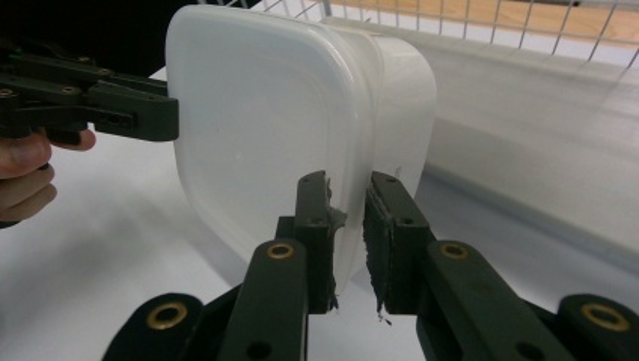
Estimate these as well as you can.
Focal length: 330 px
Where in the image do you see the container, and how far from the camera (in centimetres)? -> (x=293, y=128), 12.5 cm
